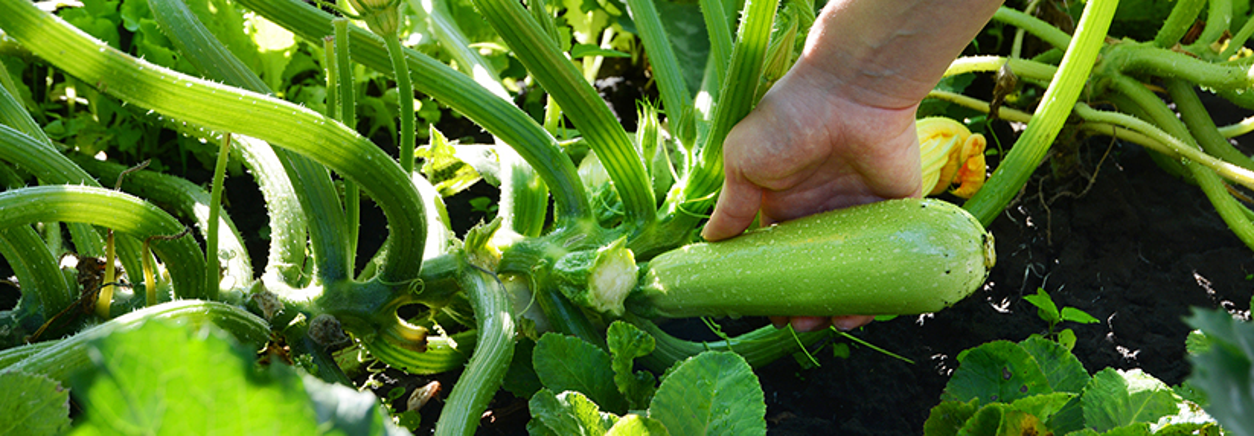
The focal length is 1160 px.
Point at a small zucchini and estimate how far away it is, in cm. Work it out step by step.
Location: (828, 266)
Opposite edges: (630, 296), (992, 244)
Size in pixels = sqrt((992 - 630)^2 + (296 - 244)^2) = 366 px
Physical size ≈ 16.8 cm
Depth = focal length * physical size / size in pixels = 1160 * 16.8 / 366 = 53.2 cm
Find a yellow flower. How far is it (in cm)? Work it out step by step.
Location: (950, 157)
Opposite edges: (931, 118), (969, 197)
Size in pixels = sqrt((969 - 931)^2 + (197 - 118)^2) = 88 px
Physical size ≈ 5.2 cm
Depth = focal length * physical size / size in pixels = 1160 * 5.2 / 88 = 68.5 cm
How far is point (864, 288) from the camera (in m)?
0.521
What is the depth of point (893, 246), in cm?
52.2
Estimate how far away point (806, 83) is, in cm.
54.2
